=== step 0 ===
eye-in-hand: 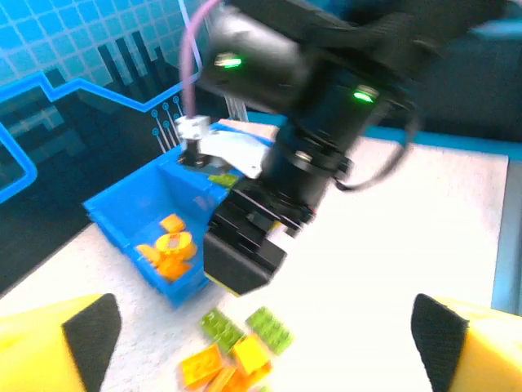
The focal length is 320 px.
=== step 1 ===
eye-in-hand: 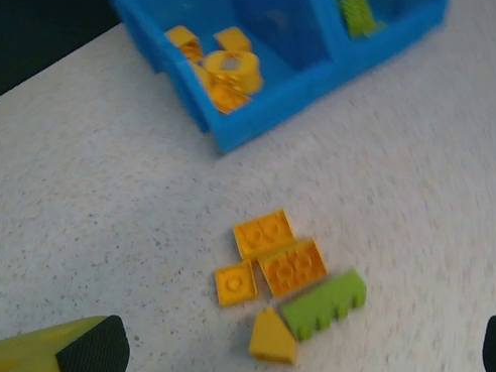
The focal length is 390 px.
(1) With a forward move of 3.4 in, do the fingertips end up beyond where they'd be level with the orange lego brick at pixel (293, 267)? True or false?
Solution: false
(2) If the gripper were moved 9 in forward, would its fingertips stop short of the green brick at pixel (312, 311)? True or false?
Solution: false
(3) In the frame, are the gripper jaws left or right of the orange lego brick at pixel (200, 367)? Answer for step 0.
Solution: right
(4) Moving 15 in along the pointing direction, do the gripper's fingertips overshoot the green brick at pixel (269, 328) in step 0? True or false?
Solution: true
